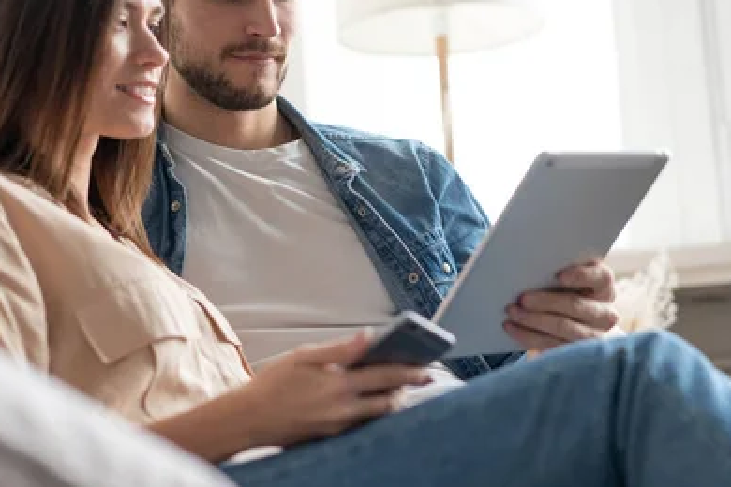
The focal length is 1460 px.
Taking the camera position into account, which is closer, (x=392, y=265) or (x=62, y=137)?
(x=62, y=137)

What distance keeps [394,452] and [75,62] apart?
0.58 metres

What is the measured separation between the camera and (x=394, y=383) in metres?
1.03

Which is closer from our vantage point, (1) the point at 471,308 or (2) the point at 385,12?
(1) the point at 471,308

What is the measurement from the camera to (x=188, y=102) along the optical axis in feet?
6.50

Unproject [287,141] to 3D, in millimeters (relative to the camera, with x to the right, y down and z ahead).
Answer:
(-107, -140, 2002)

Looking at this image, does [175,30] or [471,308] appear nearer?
[471,308]

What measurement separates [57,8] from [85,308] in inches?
11.8

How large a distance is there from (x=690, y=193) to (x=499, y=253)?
1853 millimetres

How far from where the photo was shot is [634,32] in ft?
10.4

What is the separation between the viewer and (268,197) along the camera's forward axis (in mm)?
1861

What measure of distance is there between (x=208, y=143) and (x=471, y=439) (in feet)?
3.51

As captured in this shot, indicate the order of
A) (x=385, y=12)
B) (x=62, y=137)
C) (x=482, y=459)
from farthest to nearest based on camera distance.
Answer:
1. (x=385, y=12)
2. (x=62, y=137)
3. (x=482, y=459)

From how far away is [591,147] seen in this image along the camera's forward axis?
10.4 ft

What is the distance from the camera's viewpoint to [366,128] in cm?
328

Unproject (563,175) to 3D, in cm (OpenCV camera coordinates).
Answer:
(18, -6, 131)

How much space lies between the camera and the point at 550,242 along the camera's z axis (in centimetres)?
140

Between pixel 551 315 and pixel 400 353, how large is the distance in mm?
492

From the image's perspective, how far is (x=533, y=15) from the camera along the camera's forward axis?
2764mm

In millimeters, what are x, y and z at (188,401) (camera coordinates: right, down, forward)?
(-149, 133, 1231)

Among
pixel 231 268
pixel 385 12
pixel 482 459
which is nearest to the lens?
pixel 482 459

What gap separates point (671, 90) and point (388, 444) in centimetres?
234

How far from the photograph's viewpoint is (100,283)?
120cm
